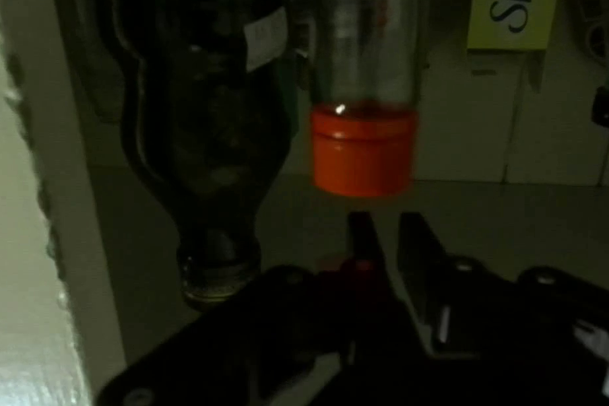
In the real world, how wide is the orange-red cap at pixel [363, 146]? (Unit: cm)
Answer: 2.8 centimeters
